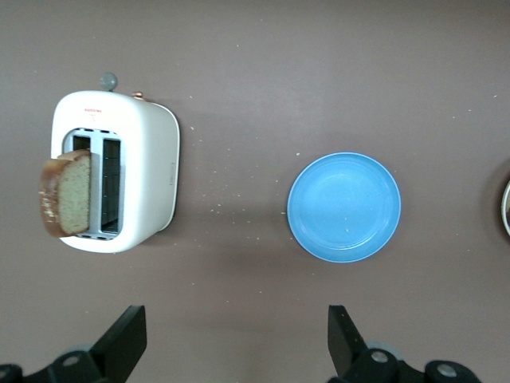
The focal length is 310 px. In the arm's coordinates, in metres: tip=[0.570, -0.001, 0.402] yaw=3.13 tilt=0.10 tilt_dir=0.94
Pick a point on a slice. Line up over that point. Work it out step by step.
Slice: pixel (64, 187)
Going straight down, the gripper lands at: (265, 190)
Offset right in the image ~ -0.230 m
Offset up in the image ~ 0.040 m
Image right, in the arm's axes = (cos(yaw), sin(yaw)) = (cos(3.13), sin(3.13)) = (-1.000, 0.012)
Image up, in the arm's axes = (-sin(yaw), cos(yaw)) = (-0.012, -1.000)
Move = offset right * image right + offset up * image up = -0.230 * (-1.000, 0.012) + 0.040 * (-0.012, -1.000) = (0.230, -0.043) m
New position = tip + move = (0.570, -0.001) + (0.230, -0.043) = (0.800, -0.044) m
Distance to move = sqrt(0.230**2 + (-0.043)**2) = 0.234 m
Lined up already (within 0.02 m)? 0.234 >= 0.02, so no
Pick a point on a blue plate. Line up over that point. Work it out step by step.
Blue plate: pixel (344, 199)
Going straight down, the gripper lands at: (265, 190)
Offset right in the image ~ 0.143 m
Offset up in the image ~ -0.018 m
Image right, in the arm's axes = (cos(yaw), sin(yaw)) = (cos(3.13), sin(3.13)) = (-1.000, 0.012)
Image up, in the arm's axes = (-sin(yaw), cos(yaw)) = (-0.012, -1.000)
Move = offset right * image right + offset up * image up = 0.143 * (-1.000, 0.012) + (-0.018) * (-0.012, -1.000) = (-0.143, 0.020) m
New position = tip + move = (0.570, -0.001) + (-0.143, 0.020) = (0.427, 0.019) m
Distance to move = sqrt((-0.143)**2 + 0.020**2) = 0.144 m
Lined up already (within 0.02 m)? 0.144 >= 0.02, so no
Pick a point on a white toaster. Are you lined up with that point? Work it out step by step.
White toaster: pixel (130, 133)
Going straight down, the gripper lands at: (265, 190)
Offset right in the image ~ -0.169 m
Offset up in the image ~ 0.103 m
Image right, in the arm's axes = (cos(yaw), sin(yaw)) = (cos(3.13), sin(3.13)) = (-1.000, 0.012)
Image up, in the arm's axes = (-sin(yaw), cos(yaw)) = (-0.012, -1.000)
Move = offset right * image right + offset up * image up = -0.169 * (-1.000, 0.012) + 0.103 * (-0.012, -1.000) = (0.168, -0.105) m
New position = tip + move = (0.570, -0.001) + (0.168, -0.105) = (0.738, -0.106) m
Distance to move = sqrt(0.168**2 + (-0.105)**2) = 0.198 m
Lined up (within 0.02 m)? 0.198 >= 0.02, so no
